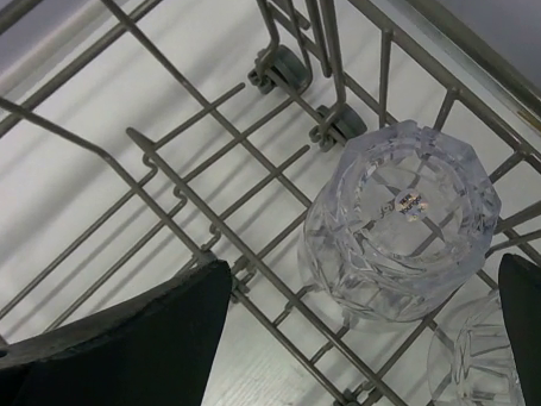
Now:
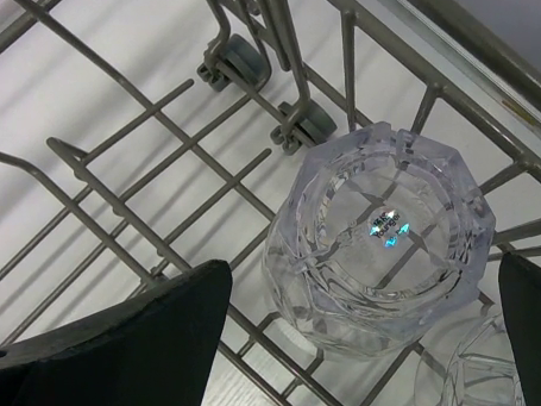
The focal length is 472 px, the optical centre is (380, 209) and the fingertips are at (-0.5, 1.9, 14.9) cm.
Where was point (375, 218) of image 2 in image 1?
[401, 198]
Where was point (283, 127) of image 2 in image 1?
[321, 127]
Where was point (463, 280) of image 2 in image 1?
[472, 252]
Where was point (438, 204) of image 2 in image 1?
[454, 194]
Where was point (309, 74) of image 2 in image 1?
[347, 81]
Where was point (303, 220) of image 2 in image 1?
[343, 198]
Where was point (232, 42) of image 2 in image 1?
[279, 51]
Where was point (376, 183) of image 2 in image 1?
[401, 177]
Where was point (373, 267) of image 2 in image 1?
[398, 238]
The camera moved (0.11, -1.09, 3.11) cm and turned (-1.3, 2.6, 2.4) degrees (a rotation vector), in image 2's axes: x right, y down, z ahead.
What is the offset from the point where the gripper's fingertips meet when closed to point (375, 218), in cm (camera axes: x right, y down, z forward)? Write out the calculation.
In image 1: (401, 198)
Lens distortion: small
With the camera's turn undone = (401, 198) rotated by (1.3, -2.6, -2.4) degrees = (379, 187)
Shift in y = 187 - 218 = -31 px
Pixels from centre = 187 - 209 = -22 px
Depth = (focal length · move down - pixels from centre · move ahead) / shift = (472 · (-1.09) - (-22) · 3.11) / (-31) = (-514.48 - (-68.42)) / (-31) = -446.06 / (-31) = 14.4 cm
Right of the camera = (x - centre x) · depth / focal length = (375 - 380) · 14.4 / 472 = -0.2 cm
Down from the camera = (y - centre y) · depth / focal length = (218 - 209) · 14.4 / 472 = 0.3 cm
From the fingertips = (right, down, depth) - fingertips = (-0.2, 0.3, 14.4) - (-0.5, 1.9, 14.9) = (0.3, -1.6, -0.5) cm
Would the fingertips close on that exact spot? maybe
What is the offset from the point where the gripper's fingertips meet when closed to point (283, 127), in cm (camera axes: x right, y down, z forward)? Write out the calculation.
In image 1: (321, 127)
Lens distortion: small, but the point shifts too little to triangulate reliably
Estimated depth ≈ 23.8 cm
Right of the camera = (x - centre x) · depth / focal length = (283 - 380) · 23.8 / 472 = -4.9 cm
Down from the camera = (y - centre y) · depth / focal length = (127 - 209) · 23.8 / 472 = -4.1 cm
From the fingertips = (right, down, depth) - fingertips = (-4.9, -4.1, 23.8) - (-0.5, 1.9, 14.9) = (-4.4, -6.0, 8.9) cm
Would the fingertips close on that exact spot? no
